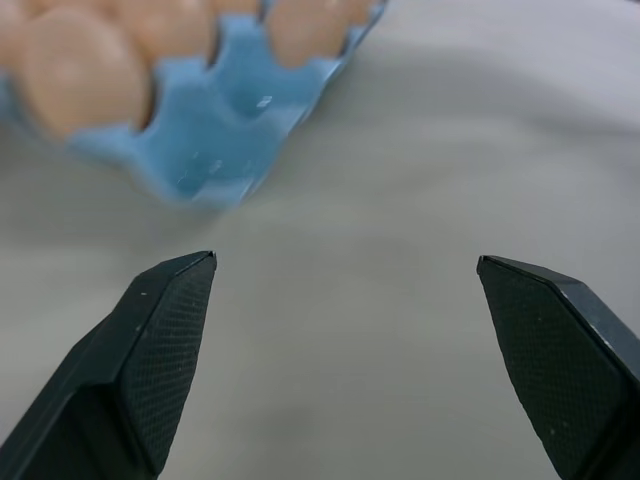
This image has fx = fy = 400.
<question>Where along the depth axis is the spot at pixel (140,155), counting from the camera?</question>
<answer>That's 13.8 cm.</answer>
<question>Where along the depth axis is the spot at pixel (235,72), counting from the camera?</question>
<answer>That's 17.2 cm.</answer>
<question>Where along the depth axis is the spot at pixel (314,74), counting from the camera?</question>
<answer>That's 19.5 cm.</answer>
